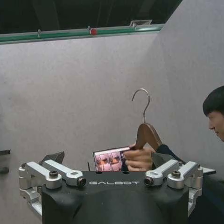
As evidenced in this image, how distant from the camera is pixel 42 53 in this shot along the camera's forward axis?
1848mm

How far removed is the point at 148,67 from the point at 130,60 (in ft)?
0.694

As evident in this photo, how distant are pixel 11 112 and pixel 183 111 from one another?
5.570 feet

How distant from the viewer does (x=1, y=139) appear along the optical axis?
1648mm

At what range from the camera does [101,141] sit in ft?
5.982

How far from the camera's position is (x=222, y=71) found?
4.449ft

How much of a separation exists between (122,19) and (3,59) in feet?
12.355

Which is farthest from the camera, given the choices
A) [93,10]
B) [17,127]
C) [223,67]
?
[93,10]

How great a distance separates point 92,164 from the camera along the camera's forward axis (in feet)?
5.772

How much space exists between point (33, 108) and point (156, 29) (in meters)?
3.356

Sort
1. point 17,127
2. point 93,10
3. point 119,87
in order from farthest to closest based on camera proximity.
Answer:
point 93,10 > point 119,87 > point 17,127

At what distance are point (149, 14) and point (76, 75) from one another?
11.692 feet

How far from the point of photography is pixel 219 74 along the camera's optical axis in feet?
4.554

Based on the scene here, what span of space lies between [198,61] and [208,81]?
20.4 centimetres

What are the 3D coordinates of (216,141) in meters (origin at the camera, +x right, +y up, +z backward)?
(0.828, -0.235, -1.497)

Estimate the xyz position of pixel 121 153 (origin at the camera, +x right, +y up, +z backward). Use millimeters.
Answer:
(80, -378, -1660)

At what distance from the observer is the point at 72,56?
1.903 meters

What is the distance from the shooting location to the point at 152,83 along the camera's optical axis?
2.026m

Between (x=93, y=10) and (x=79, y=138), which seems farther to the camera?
(x=93, y=10)

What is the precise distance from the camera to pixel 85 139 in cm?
179.8

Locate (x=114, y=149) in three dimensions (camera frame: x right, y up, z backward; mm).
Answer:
(17, -337, -1661)

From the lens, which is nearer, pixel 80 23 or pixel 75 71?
pixel 75 71

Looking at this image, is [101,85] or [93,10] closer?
[101,85]
